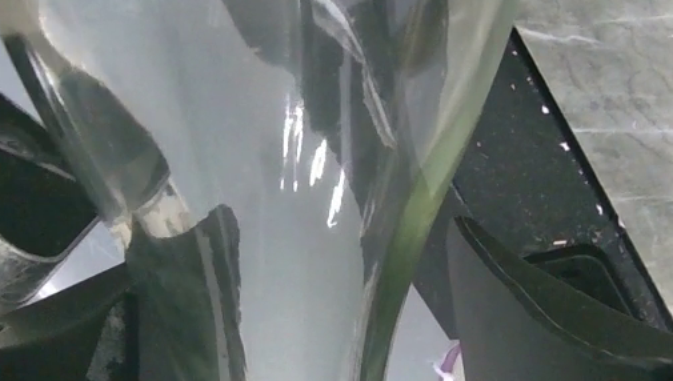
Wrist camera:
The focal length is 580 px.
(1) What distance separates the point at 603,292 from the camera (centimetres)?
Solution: about 28.9 cm
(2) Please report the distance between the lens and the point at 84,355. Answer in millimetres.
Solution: about 76 mm
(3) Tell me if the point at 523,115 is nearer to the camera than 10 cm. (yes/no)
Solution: no
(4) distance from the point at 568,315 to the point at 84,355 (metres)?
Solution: about 0.065 m
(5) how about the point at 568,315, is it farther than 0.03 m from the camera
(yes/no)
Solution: yes
